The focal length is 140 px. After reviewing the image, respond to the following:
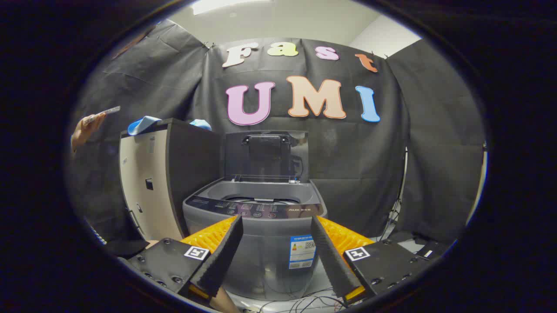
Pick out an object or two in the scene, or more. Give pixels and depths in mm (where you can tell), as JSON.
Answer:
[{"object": "washing machine", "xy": [256, 234], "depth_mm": 269}, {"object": "tall cabinet", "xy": [150, 182]}, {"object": "blue clothing", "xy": [142, 124]}]

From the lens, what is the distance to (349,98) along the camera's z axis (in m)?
0.691

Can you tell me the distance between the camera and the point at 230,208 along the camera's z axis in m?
0.313

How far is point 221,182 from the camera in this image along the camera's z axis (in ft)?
1.648

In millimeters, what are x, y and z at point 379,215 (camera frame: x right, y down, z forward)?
(684, 429, 761)

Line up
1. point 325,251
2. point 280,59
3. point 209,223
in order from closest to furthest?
point 325,251 → point 209,223 → point 280,59

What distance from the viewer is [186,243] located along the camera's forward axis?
0.070 m

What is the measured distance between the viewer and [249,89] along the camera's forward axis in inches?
27.69

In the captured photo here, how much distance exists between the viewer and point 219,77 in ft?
2.354

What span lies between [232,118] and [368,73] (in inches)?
39.82

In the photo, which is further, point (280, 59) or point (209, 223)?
point (280, 59)

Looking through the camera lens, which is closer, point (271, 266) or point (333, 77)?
point (271, 266)

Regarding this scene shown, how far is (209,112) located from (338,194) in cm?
94.1

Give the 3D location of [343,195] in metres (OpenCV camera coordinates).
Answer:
(0.350, 0.216, 0.736)

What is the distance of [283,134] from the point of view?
0.556m

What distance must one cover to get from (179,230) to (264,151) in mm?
449

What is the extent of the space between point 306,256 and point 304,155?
1.348 feet

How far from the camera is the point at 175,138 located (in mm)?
289
